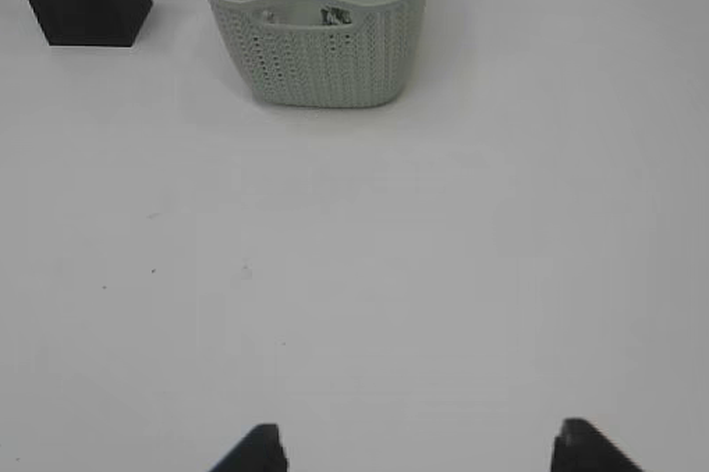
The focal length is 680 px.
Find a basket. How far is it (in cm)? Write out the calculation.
Position in the image: (330, 49)
Edges: (227, 49), (415, 49)
Span in the image = 415 - 227 = 188 px
True span ≈ 13.6 cm
Distance = focal length * true span / span in the image = 680 * 13.6 / 188 = 49.2 cm
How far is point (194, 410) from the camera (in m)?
0.38
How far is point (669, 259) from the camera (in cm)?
44.1
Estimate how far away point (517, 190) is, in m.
0.48
